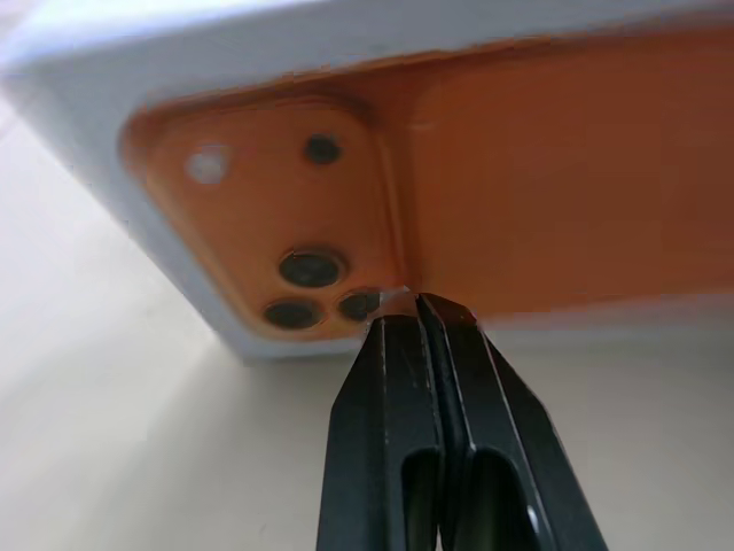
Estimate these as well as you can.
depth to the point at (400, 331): 0.073 meters
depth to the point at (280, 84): 0.065 meters
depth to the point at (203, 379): 0.126 meters
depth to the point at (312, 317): 0.110 meters
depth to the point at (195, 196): 0.079 meters
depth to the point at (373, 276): 0.097 meters
